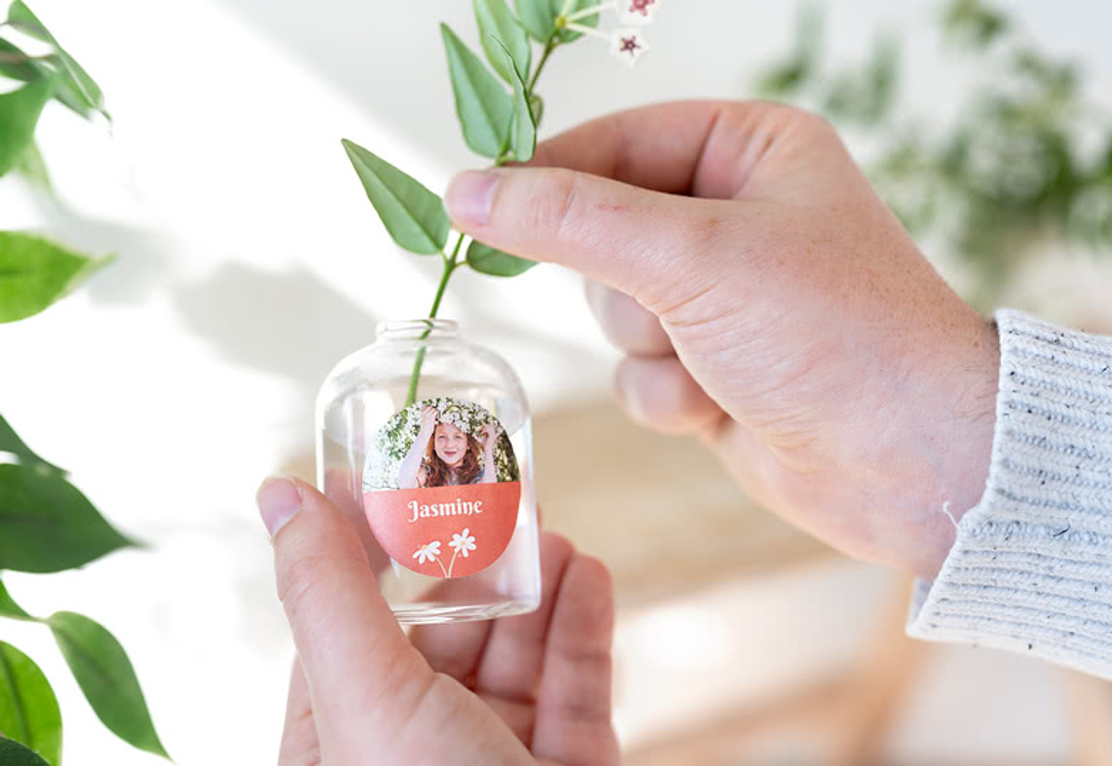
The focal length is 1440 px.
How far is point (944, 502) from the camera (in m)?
0.347
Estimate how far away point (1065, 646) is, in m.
0.357
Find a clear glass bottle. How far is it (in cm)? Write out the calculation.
Pixel: (434, 477)
Edge pixels: (385, 323), (479, 616)
Span in pixels = √((479 - 385)² + (616 - 323)²) = 308 px
Physical span ≈ 7.0 cm
Depth = focal length · physical span / span in pixels = 1440 · 7.0 / 308 = 32.7 cm
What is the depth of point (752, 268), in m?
0.326
